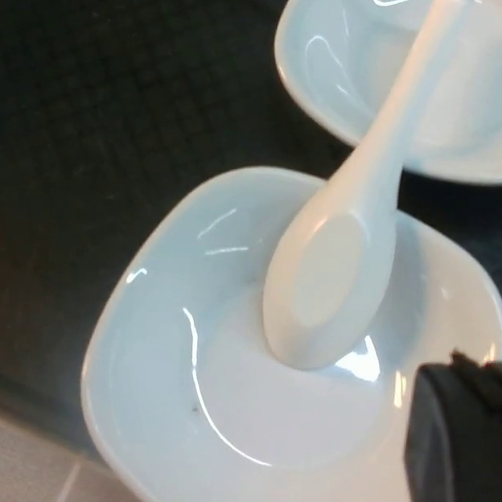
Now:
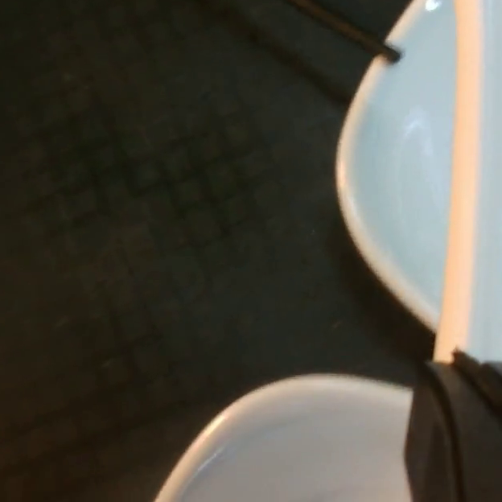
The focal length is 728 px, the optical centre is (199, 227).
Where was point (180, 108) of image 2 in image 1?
[174, 35]
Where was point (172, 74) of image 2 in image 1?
[169, 15]
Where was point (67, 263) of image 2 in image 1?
[85, 131]
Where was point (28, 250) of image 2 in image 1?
[57, 123]
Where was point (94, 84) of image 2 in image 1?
[114, 20]
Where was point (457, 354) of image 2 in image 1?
on the gripper
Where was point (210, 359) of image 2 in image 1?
[186, 191]
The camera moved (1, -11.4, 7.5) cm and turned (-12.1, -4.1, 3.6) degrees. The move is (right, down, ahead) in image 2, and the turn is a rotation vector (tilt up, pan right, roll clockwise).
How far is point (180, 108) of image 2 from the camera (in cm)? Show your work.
Match in image 1: (174, 35)
Lens distortion: small
Without the rotation = (174, 35) rotated by (12.1, 4.1, -3.6) degrees = (208, -141)
Parallax in y = -141 - 108 = -249 px
Pixels from centre = -141 - 227 = -368 px
Depth = (focal length × move down - pixels from centre × move ahead) / parallax = (728 × (-11.4) - (-368) × 7.5) / (-249) = (-8299.2 - (-2760)) / (-249) = -5539.2 / (-249) = 22.2 cm
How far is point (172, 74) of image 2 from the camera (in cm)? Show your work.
Match in image 1: (169, 15)
Lens distortion: small
Without the rotation = (169, 15) rotated by (12.1, 4.1, -3.6) degrees = (201, -164)
Parallax in y = -164 - 74 = -238 px
Pixels from centre = -164 - 227 = -391 px
Depth = (focal length × move down - pixels from centre × move ahead) / parallax = (728 × (-11.4) - (-391) × 7.5) / (-238) = (-8299.2 - (-2932.5)) / (-238) = -5366.7 / (-238) = 22.5 cm
